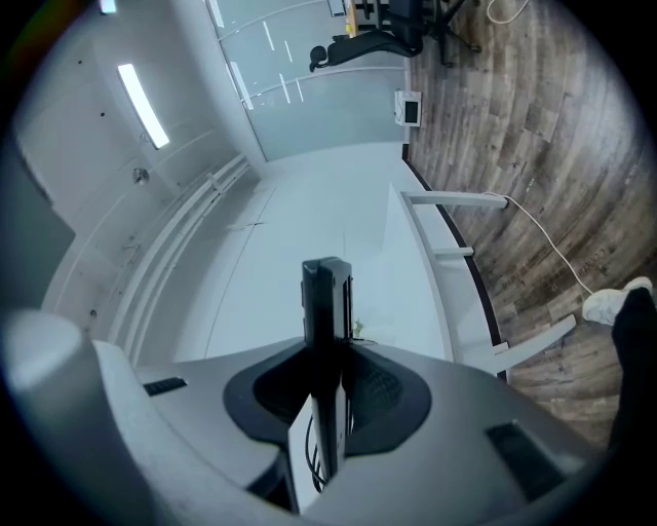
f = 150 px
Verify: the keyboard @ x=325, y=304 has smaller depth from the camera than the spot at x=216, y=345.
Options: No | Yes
Yes
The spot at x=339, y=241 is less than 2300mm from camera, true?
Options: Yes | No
Yes
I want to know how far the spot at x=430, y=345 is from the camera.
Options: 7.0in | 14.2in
14.2in
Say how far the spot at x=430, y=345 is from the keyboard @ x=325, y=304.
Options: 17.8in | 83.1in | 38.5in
17.8in
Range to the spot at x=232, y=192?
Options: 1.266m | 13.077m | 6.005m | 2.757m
2.757m
